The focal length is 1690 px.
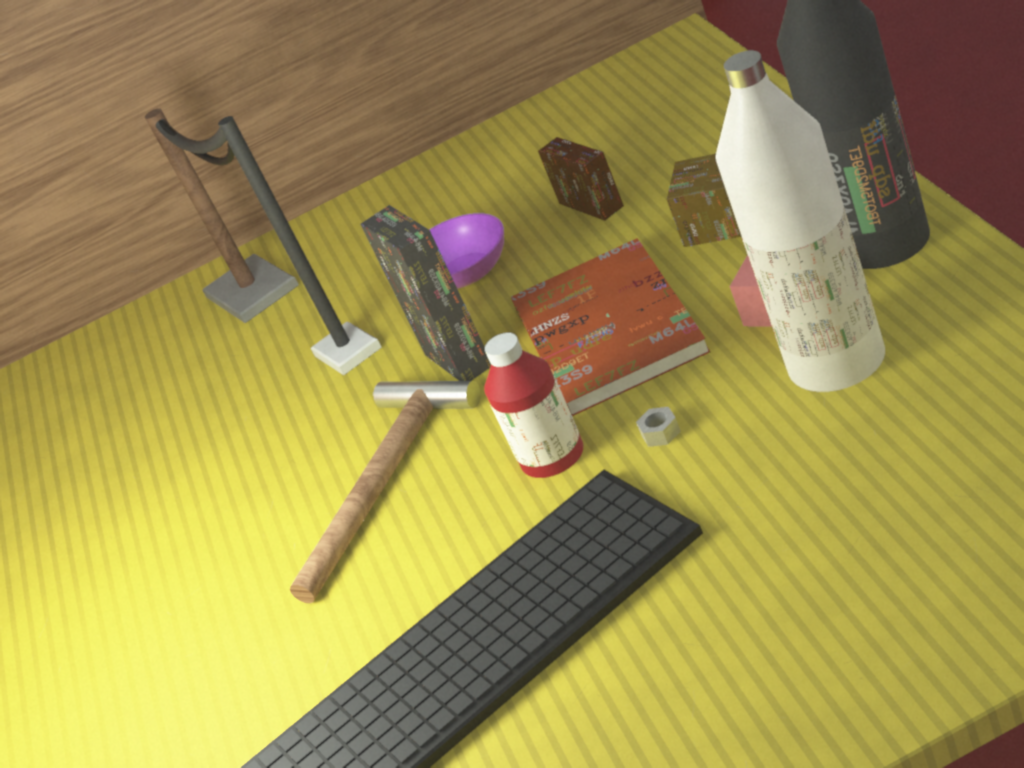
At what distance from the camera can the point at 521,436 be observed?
1.499 metres

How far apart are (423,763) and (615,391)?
0.436 meters

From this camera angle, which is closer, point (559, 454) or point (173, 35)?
point (559, 454)

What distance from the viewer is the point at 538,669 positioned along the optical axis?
4.376 feet

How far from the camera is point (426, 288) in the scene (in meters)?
1.618

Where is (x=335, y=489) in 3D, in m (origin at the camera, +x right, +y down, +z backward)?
(-0.170, 0.102, -1.627)

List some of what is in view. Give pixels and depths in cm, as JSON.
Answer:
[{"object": "bowl", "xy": [469, 246], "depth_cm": 187.3}, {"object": "keyboard", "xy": [489, 634], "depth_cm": 136.9}]

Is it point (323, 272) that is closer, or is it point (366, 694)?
point (366, 694)

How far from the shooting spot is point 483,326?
175.5 cm

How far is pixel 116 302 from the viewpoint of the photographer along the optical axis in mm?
2074

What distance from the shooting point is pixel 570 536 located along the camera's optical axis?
1427 millimetres

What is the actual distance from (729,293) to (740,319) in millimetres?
48

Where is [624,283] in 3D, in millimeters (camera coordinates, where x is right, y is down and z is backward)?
(113, -101, -1691)

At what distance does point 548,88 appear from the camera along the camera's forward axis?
2.122 meters

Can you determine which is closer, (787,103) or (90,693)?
(787,103)

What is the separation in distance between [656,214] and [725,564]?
0.551 m

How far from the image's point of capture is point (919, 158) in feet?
9.521

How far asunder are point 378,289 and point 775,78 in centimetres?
51.6
